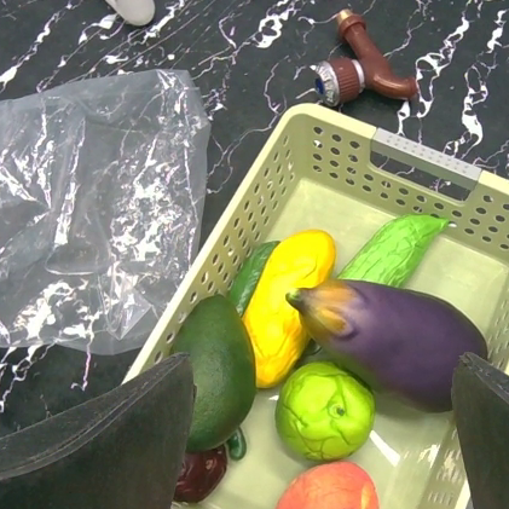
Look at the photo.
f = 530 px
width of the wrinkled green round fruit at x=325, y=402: 6.1 centimetres
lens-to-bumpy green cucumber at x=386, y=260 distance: 37.8 centimetres
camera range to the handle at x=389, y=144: 36.7 centimetres
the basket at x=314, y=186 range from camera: 44.4 centimetres
